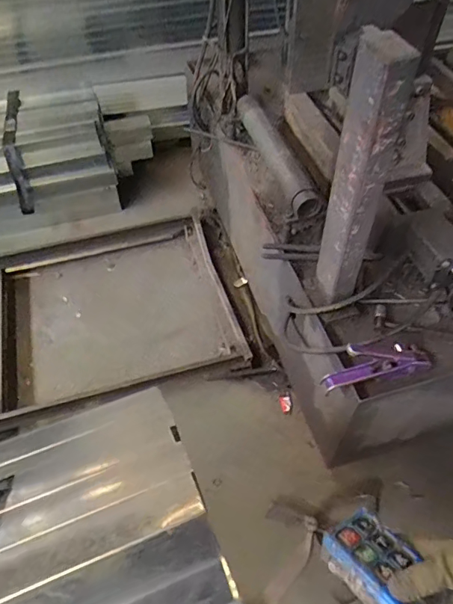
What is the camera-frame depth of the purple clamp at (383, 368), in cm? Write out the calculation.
Edge pixels: (321, 381), (429, 355)
Physical span parallel to the image plane ≈ 24.6 cm
Apparent span = sqrt((429 - 321)^2 + (381 - 355)^2) = 111 px
Focal length ≈ 470 px
Distance from the camera = focal length * physical span / apparent span = 470 * 24.6 / 111 = 104.2 cm
